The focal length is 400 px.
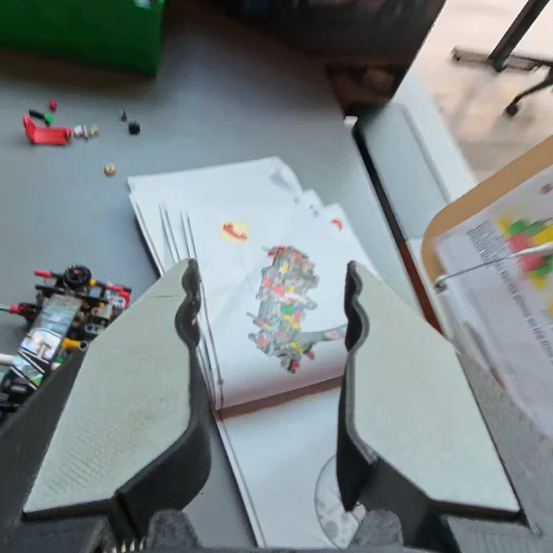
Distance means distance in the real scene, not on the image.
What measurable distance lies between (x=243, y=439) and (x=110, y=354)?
0.921 ft

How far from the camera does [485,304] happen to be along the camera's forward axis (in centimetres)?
36.9

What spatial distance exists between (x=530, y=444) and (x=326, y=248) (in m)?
0.388

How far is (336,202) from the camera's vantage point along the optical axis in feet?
1.714

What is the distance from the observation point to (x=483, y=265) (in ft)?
1.237

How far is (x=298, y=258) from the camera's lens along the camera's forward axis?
43.9 cm

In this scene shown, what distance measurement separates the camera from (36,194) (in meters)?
0.423

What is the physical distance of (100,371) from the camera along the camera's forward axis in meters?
0.085

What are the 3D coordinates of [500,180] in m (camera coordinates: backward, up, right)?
(-0.382, 0.086, 0.207)

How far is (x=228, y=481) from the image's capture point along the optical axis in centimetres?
32.4

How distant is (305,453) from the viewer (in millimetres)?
346

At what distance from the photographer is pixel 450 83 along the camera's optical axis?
2.145m

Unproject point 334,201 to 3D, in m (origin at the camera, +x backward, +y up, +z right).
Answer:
(-0.522, 0.092, 0.074)

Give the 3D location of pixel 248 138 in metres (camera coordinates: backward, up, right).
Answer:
(-0.544, 0.177, -0.037)
